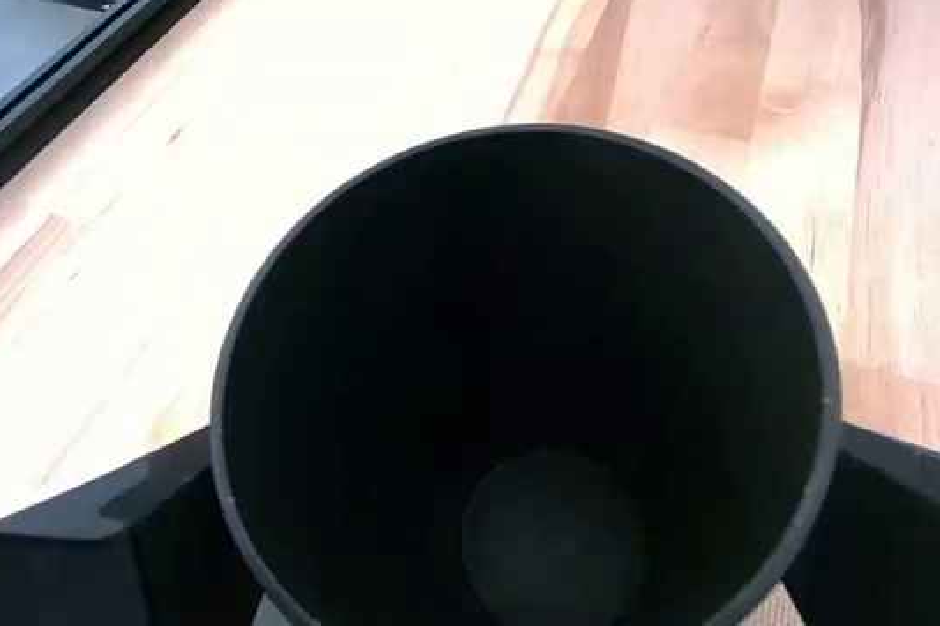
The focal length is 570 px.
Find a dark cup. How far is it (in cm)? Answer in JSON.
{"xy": [526, 408], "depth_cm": 15.3}
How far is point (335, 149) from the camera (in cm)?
28.9
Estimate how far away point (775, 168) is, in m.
0.26
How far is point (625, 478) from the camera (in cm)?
15.7
